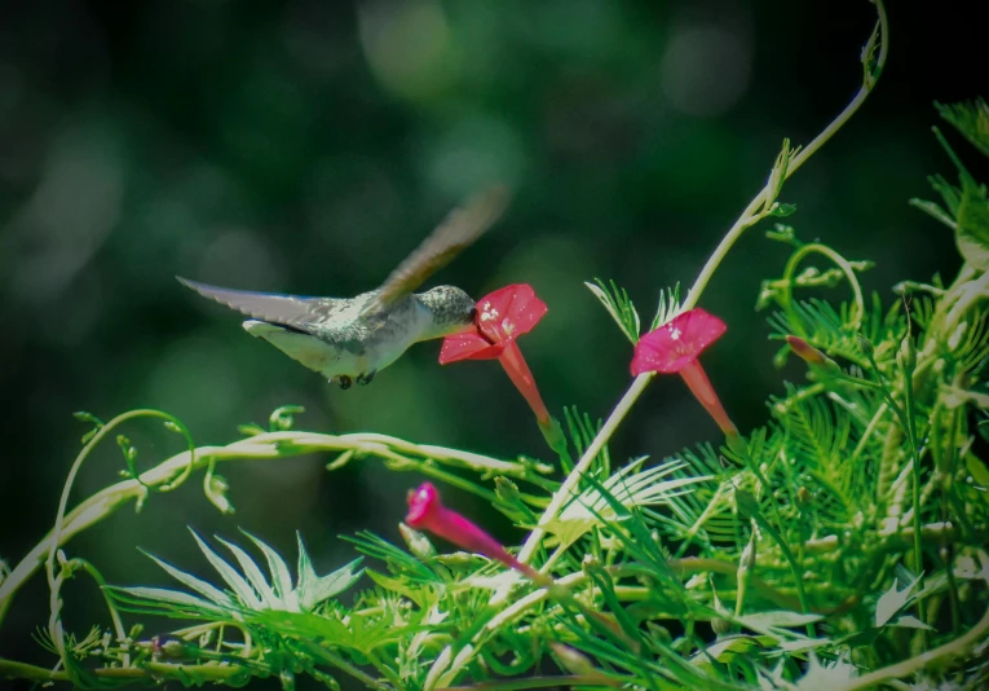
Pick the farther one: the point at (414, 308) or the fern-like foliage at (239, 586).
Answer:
the point at (414, 308)
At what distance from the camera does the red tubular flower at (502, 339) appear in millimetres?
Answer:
~494 mm
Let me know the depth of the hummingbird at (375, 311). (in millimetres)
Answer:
~539 mm
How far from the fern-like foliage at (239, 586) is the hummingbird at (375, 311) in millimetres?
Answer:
~123 mm
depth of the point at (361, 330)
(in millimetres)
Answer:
~538 mm
